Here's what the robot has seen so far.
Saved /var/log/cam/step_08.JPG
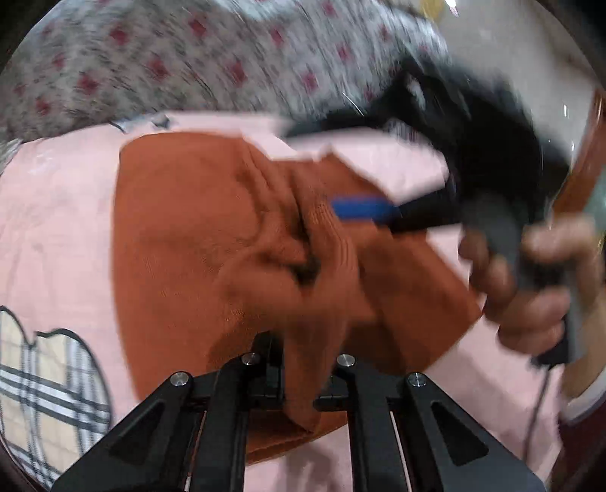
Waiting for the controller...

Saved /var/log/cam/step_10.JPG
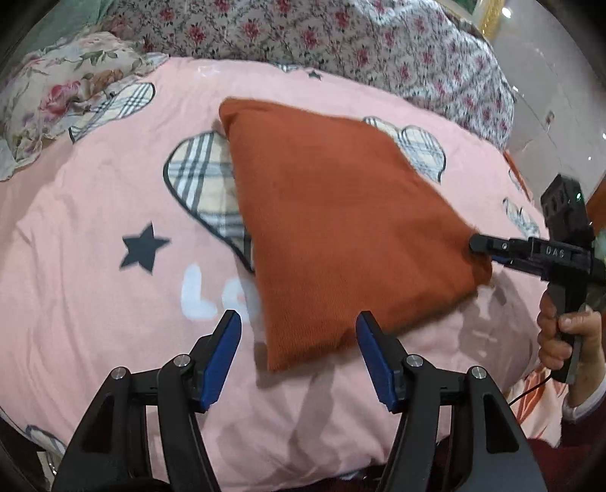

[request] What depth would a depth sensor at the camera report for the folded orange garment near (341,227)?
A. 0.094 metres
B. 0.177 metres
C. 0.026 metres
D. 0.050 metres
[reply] B
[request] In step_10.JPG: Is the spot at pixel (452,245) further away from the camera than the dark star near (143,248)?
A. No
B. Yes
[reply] B
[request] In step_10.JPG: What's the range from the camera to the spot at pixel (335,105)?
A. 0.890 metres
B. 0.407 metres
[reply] B
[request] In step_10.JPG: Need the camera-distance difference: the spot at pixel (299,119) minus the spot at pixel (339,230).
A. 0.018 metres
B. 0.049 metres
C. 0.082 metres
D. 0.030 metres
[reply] C
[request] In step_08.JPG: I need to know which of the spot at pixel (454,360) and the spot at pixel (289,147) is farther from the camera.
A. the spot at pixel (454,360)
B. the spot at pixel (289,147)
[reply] B
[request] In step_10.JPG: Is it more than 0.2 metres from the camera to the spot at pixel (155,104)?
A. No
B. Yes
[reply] B
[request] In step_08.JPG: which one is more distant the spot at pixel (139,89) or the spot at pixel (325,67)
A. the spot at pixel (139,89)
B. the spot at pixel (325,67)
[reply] B
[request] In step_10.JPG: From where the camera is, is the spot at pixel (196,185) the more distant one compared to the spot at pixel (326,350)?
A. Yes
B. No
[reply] A
